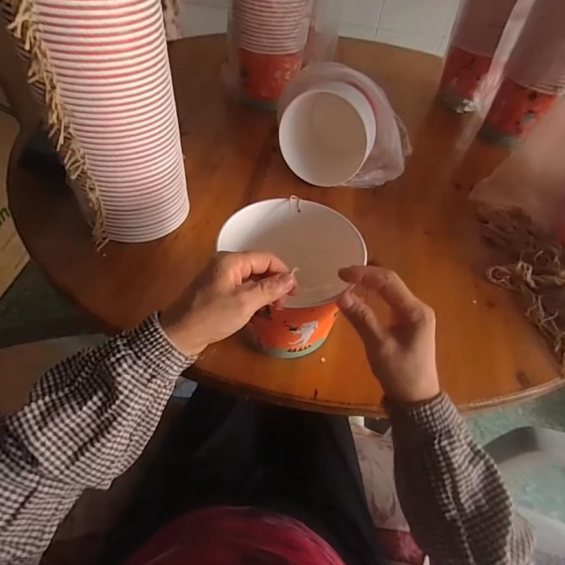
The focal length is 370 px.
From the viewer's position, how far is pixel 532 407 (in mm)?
1229

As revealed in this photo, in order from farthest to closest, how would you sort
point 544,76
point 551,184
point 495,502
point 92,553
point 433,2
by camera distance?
point 433,2, point 544,76, point 551,184, point 92,553, point 495,502

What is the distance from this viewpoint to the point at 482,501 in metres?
0.284

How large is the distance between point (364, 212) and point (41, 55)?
50.9 centimetres

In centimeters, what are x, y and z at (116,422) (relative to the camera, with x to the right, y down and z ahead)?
(-11.8, 10.0, 26.0)

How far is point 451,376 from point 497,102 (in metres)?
0.716

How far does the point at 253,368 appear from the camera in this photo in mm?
455

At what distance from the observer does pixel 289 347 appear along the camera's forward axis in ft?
1.432

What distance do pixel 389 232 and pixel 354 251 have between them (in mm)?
249

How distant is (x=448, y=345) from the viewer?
50.0 cm

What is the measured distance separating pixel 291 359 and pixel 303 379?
0.029 metres

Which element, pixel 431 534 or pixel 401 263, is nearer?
pixel 431 534

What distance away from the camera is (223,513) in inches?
15.70

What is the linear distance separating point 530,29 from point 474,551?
91.9 cm

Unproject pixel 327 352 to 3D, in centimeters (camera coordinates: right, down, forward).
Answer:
(5.9, 9.1, 47.5)

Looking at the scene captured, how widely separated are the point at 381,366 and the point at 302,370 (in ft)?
0.563

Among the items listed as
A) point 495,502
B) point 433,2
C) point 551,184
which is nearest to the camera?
point 495,502

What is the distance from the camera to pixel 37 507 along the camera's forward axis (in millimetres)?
257

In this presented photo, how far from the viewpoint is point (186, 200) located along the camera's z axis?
631mm

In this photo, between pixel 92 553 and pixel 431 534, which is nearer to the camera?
pixel 431 534

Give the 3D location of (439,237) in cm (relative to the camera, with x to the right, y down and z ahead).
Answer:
(27.3, -7.8, 63.4)

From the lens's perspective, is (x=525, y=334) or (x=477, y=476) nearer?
(x=477, y=476)

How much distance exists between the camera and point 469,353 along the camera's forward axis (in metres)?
0.492
